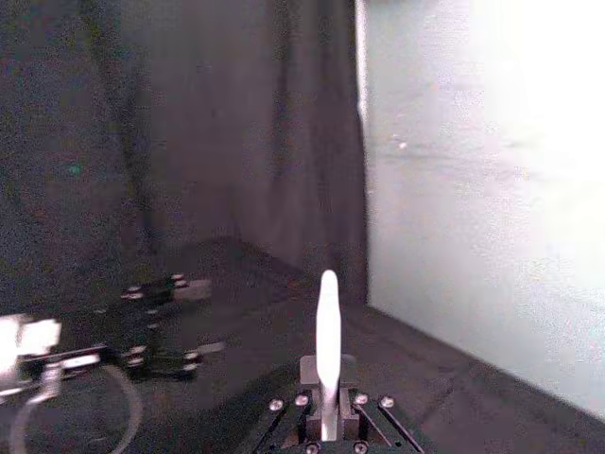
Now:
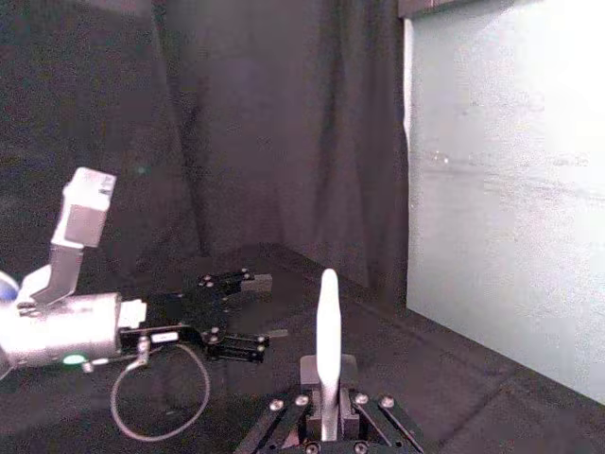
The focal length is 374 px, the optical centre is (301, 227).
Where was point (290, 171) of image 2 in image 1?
[242, 162]
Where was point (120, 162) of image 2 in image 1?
[49, 161]
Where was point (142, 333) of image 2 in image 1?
[49, 360]
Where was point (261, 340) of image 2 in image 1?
[192, 356]
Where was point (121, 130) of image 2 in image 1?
[46, 123]
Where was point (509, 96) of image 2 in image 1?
[461, 78]
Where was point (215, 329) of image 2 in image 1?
[137, 349]
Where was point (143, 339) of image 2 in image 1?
[50, 366]
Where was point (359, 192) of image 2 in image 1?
[316, 181]
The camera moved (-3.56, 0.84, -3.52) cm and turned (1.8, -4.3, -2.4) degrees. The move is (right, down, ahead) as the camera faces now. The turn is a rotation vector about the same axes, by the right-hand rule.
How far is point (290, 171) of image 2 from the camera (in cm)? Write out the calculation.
Match in image 1: (242, 162)
Lens distortion: small
Corrected for the turn = (242, 162) rotated by (-1.8, 4.3, 2.4) degrees = (273, 173)
Disparity in x = 273 - 290 = -17 px
Pixels from centre = 273 - 301 = -28 px
Depth = (focal length * move right - pixels from centre * move ahead) / disparity = (374 * (-3.56) - (-28) * (-3.52)) / (-17) = (-1331.44 - 98.56) / (-17) = -1430 / (-17) = 84.1 cm
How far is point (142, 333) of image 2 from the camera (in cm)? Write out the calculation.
Match in image 1: (49, 360)
Lens distortion: small
Corrected for the turn = (49, 360) rotated by (-1.8, 4.3, 2.4) degrees = (80, 357)
Disparity in x = 80 - 142 = -62 px
Pixels from centre = 80 - 301 = -221 px
Depth = (focal length * move right - pixels from centre * move ahead) / disparity = (374 * (-3.56) - (-221) * (-3.52)) / (-62) = (-1331.44 - 777.92) / (-62) = -2109.36 / (-62) = 34.0 cm
